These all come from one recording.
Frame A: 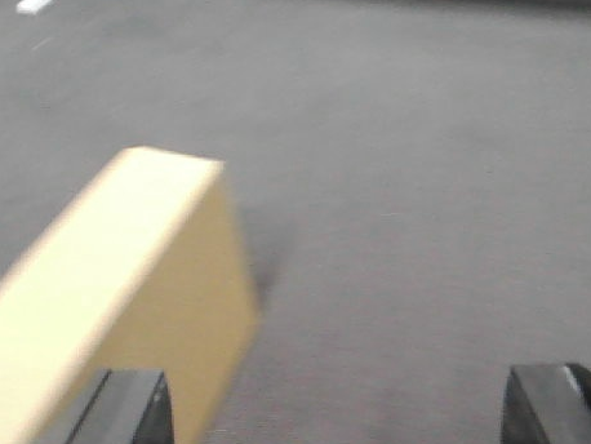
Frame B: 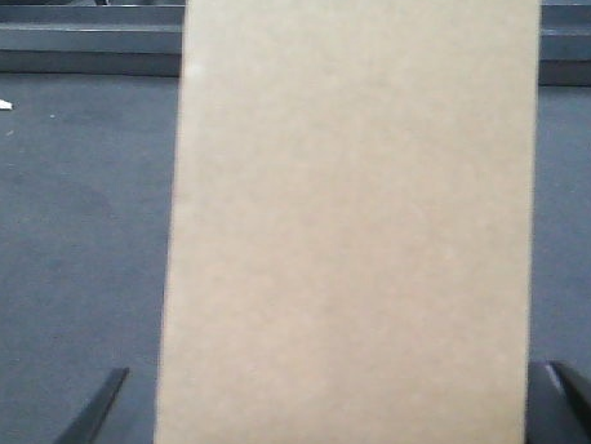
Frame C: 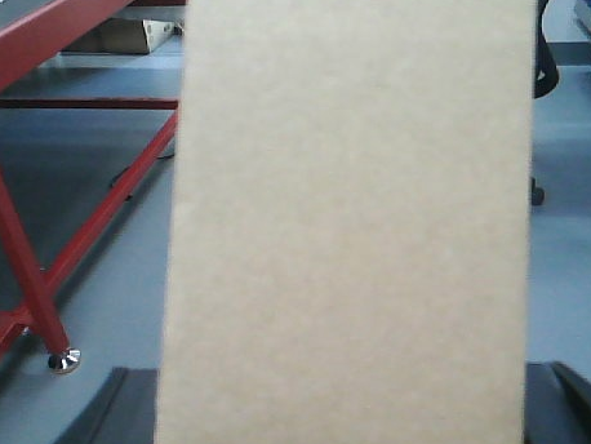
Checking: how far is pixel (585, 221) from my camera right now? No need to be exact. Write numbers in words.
Seventy inches.
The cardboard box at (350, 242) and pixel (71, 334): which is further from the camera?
Pixel (71, 334).
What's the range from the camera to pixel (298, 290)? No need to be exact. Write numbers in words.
Three inches.
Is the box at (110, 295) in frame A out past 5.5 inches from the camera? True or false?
True.
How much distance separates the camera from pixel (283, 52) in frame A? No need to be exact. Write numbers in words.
Thirty-one inches.
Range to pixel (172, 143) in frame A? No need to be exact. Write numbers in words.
Twenty-six inches.
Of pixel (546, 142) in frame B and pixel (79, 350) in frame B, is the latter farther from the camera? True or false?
False.
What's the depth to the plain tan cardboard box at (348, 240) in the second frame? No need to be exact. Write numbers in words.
Three inches.
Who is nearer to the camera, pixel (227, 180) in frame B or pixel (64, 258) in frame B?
Pixel (227, 180) in frame B.
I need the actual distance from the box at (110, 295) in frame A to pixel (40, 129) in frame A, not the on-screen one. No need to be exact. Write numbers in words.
Nineteen inches.
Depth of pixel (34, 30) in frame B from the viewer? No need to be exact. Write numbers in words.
Forty-six inches.
